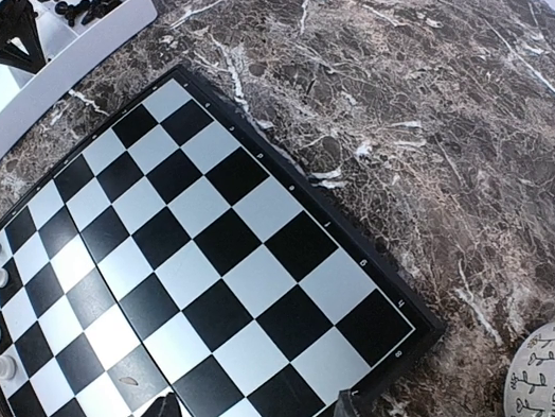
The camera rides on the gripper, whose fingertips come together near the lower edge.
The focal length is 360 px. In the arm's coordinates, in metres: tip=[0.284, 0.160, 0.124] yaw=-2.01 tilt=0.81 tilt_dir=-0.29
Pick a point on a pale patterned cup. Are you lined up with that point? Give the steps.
Pale patterned cup: pixel (542, 369)
Spot straight below the gripper: (285, 388)
Offset right in the image ~ 0.135 m
Offset up in the image ~ -0.003 m
Image right, in the arm's axes = (cos(yaw), sin(yaw)) = (cos(-2.01), sin(-2.01)) = (-0.425, -0.905)
Image up, in the arm's axes = (-sin(yaw), cos(yaw)) = (0.905, -0.425)
Move = offset right * image right + offset up * image up = 0.135 * (-0.425, -0.905) + (-0.003) * (0.905, -0.425) = (-0.060, -0.121) m
Goal = tip + move = (0.284, 0.160) + (-0.060, -0.121) = (0.224, 0.039) m
Distance to move = sqrt((-0.060)**2 + (-0.121)**2) = 0.135 m
Lined up (within 0.02 m)? 0.135 >= 0.02, so no
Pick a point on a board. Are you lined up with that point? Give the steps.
Board: pixel (177, 263)
Spot straight below the gripper: (285, 388)
Offset right in the image ~ -0.065 m
Offset up in the image ~ 0.073 m
Image right, in the arm's axes = (cos(yaw), sin(yaw)) = (cos(-2.01), sin(-2.01)) = (-0.425, -0.905)
Image up, in the arm's axes = (-sin(yaw), cos(yaw)) = (0.905, -0.425)
Move = offset right * image right + offset up * image up = -0.065 * (-0.425, -0.905) + 0.073 * (0.905, -0.425) = (0.094, 0.028) m
Goal = tip + move = (0.284, 0.160) + (0.094, 0.028) = (0.378, 0.188) m
Distance to move = sqrt(0.094**2 + 0.028**2) = 0.098 m
Lined up (within 0.02 m)? 0.098 >= 0.02, so no
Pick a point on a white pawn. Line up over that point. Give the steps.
White pawn: pixel (3, 366)
Spot straight below the gripper: (285, 388)
Offset right in the image ~ -0.200 m
Offset up in the image ~ -0.005 m (measured parallel to the ground, though from here the point appears above the landing spot)
Image right, in the arm's axes = (cos(yaw), sin(yaw)) = (cos(-2.01), sin(-2.01)) = (-0.425, -0.905)
Image up, in the arm's axes = (-sin(yaw), cos(yaw)) = (0.905, -0.425)
Move = offset right * image right + offset up * image up = -0.200 * (-0.425, -0.905) + (-0.005) * (0.905, -0.425) = (0.080, 0.183) m
Goal = tip + move = (0.284, 0.160) + (0.080, 0.183) = (0.364, 0.343) m
Distance to move = sqrt(0.080**2 + 0.183**2) = 0.200 m
Lined up before moving (within 0.02 m)? 0.200 >= 0.02, so no
